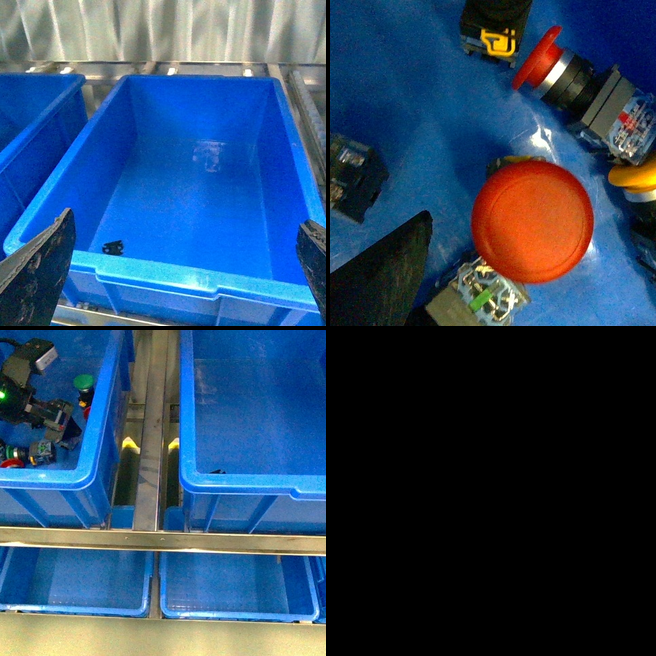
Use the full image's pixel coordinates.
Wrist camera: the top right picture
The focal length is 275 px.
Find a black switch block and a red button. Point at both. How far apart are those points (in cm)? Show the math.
Black switch block: pixel (492, 28), depth ≈ 11.9 cm
Red button: pixel (532, 219), depth ≈ 7.9 cm
Difference across the image ≈ 7.7 cm
Depth difference = 11.9 − 7.9 = 4.0 cm
Total distance = √(difference across the image² + depth difference²) = √(7.7² + 4.0²) = 8.7 cm
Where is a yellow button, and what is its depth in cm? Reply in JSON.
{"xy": [646, 169], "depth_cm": 13.3}
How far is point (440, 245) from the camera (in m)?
0.145
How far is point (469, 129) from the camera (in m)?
0.151
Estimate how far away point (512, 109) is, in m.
0.153
